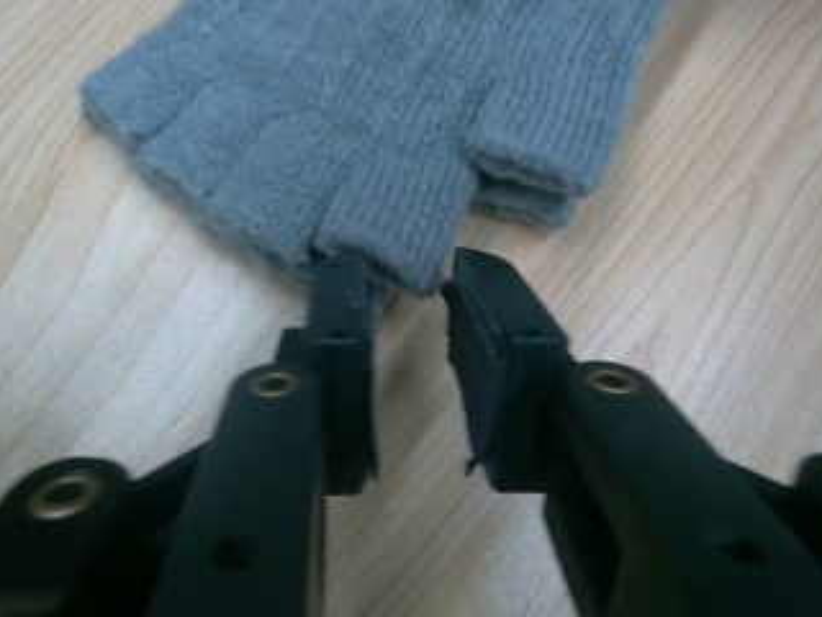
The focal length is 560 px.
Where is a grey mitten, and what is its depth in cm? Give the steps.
Location: (324, 119)
Opposite edges: (124, 146), (615, 146)
Apparent span = 615 - 124 = 491 px
Actual span ≈ 11.3 cm
Distance from the camera = focal length · actual span / apparent span = 560 · 11.3 / 491 = 12.9 cm
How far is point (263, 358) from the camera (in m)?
0.123
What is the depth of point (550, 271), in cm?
13.0
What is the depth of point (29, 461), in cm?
11.6
